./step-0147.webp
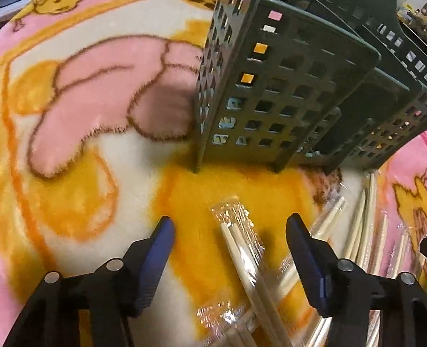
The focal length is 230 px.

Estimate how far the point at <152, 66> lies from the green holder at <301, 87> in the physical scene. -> 13.7cm
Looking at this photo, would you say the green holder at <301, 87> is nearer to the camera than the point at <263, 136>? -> Yep
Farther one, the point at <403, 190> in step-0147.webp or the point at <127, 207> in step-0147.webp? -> The point at <403, 190> in step-0147.webp
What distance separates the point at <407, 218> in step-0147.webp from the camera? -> 17.4cm
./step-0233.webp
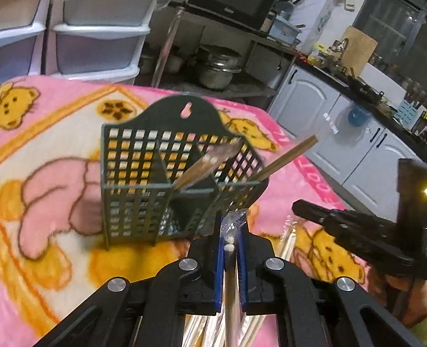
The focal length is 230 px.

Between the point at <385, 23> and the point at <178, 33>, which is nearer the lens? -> The point at <178, 33>
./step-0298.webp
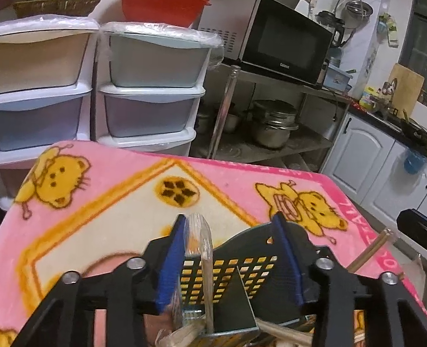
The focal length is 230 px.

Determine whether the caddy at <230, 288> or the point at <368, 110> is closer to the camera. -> The caddy at <230, 288>
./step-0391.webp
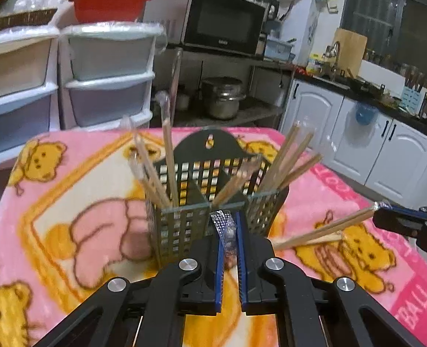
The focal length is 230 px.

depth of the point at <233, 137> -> 29.9cm
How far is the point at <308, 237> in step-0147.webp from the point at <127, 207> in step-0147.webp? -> 9.4cm
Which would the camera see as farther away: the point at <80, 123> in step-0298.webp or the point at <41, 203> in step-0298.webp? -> The point at <80, 123> in step-0298.webp
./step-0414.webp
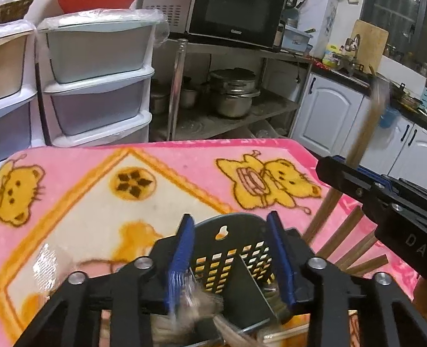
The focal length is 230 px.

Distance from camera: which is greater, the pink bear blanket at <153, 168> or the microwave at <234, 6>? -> The microwave
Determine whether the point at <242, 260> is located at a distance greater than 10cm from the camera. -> Yep
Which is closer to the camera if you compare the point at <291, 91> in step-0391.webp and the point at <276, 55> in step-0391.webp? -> The point at <276, 55> in step-0391.webp
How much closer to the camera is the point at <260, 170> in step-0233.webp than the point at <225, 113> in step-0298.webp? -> 48.8cm
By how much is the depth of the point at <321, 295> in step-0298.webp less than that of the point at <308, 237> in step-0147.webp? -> 2.8cm
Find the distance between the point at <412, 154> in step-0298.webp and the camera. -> 103.0cm
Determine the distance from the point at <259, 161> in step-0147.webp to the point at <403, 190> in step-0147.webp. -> 19.0cm
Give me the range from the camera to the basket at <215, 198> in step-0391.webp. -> 23.2cm
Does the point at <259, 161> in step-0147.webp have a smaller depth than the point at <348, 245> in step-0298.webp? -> Yep
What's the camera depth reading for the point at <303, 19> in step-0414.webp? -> 144.7cm
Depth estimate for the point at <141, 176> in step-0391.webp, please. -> 16.9cm
